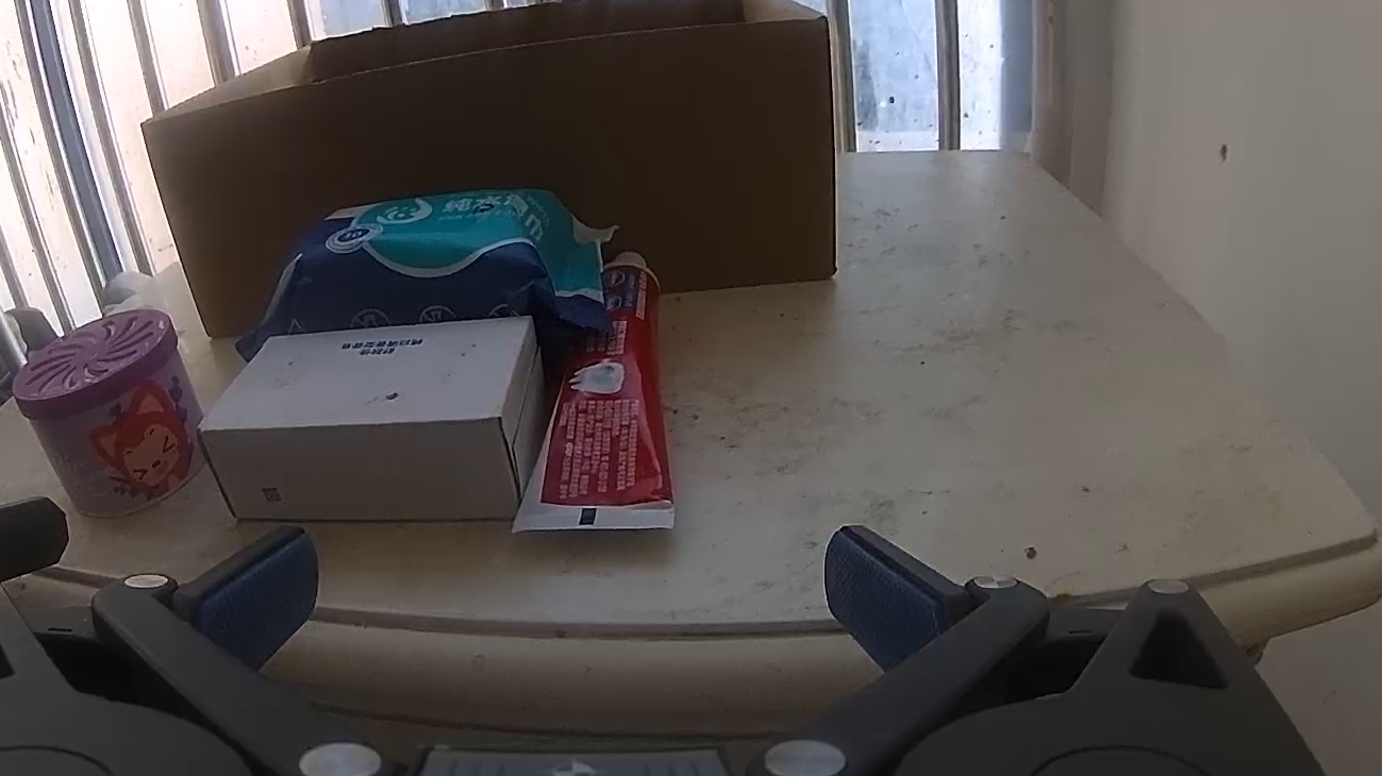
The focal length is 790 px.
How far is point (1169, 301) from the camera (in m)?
0.267
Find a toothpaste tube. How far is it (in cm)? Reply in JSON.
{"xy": [610, 418], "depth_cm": 23.0}
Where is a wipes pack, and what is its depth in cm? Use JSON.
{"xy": [443, 267], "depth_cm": 25.1}
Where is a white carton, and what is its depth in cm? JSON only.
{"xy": [378, 418], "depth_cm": 20.7}
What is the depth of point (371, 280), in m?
0.256
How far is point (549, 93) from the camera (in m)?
0.285
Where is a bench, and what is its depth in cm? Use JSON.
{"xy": [953, 383], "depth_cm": 24.5}
